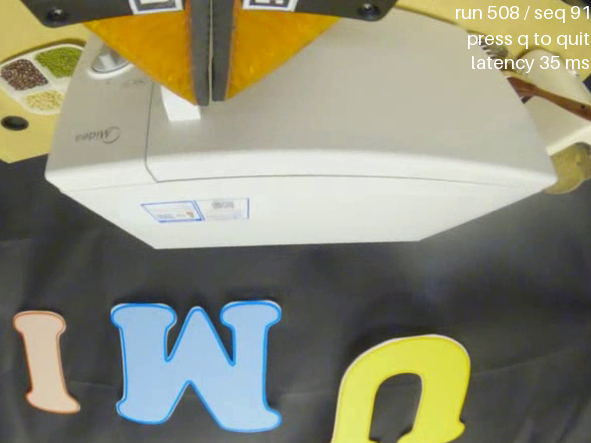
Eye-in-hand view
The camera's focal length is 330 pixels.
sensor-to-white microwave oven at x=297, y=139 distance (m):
0.185
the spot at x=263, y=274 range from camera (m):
0.629
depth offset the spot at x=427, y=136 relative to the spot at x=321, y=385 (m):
-0.384
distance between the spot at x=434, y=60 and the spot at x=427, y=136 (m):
0.105
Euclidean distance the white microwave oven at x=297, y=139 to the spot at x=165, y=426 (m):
0.724
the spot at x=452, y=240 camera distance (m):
0.638
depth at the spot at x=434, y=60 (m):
0.231
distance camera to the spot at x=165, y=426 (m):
0.541
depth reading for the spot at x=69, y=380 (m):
0.537
